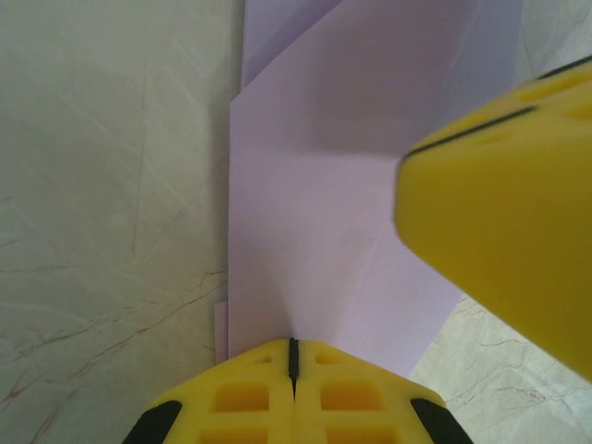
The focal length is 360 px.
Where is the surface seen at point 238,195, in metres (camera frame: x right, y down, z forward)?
(-0.011, -0.006, 0.078)

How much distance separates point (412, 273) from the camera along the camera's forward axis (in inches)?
4.45

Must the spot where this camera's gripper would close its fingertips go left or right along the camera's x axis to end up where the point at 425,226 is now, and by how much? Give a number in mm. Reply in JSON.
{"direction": "right", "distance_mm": 21}

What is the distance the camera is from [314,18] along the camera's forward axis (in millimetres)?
78

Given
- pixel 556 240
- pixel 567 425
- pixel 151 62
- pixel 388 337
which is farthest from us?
pixel 567 425

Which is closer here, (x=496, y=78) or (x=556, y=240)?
(x=556, y=240)

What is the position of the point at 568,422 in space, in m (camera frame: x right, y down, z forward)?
(0.172, 0.123, 0.223)

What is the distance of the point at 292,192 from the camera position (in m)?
0.084

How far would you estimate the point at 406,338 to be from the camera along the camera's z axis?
11.9 cm

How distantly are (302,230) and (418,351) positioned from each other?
0.229 feet

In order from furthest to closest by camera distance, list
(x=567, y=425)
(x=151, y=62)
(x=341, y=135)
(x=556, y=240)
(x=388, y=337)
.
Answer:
1. (x=567, y=425)
2. (x=388, y=337)
3. (x=341, y=135)
4. (x=151, y=62)
5. (x=556, y=240)

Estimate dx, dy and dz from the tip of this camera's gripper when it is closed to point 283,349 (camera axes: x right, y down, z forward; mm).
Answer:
(-2, -6, -10)

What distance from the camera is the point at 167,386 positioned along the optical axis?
7.9cm

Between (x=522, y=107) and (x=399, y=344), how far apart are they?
0.083m

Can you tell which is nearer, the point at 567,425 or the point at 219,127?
the point at 219,127

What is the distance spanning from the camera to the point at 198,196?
0.073 metres

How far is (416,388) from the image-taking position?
66 mm

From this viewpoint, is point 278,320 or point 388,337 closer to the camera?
point 278,320

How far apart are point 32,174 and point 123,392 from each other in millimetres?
46

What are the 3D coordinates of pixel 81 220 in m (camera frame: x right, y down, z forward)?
(-0.037, 0.000, 0.063)

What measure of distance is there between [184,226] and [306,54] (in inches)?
1.78

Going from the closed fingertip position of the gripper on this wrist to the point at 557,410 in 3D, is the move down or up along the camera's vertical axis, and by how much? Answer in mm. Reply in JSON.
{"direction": "down", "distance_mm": 73}

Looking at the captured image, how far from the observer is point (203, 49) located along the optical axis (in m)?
0.068

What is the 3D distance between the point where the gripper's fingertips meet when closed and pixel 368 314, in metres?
0.027

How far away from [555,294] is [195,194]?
0.200 ft

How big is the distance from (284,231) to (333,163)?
0.021 meters

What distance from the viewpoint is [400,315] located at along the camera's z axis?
115mm
